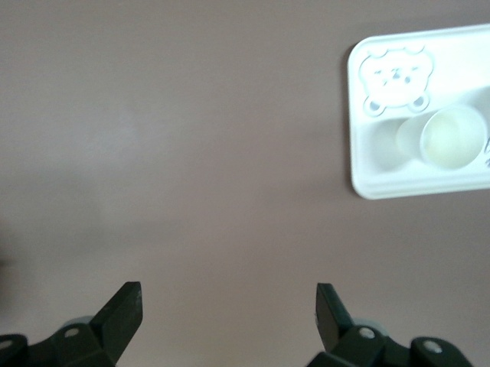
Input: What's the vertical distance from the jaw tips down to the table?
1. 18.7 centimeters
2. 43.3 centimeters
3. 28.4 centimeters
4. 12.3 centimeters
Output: 3.
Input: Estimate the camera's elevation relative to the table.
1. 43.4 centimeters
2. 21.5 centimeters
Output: 1.
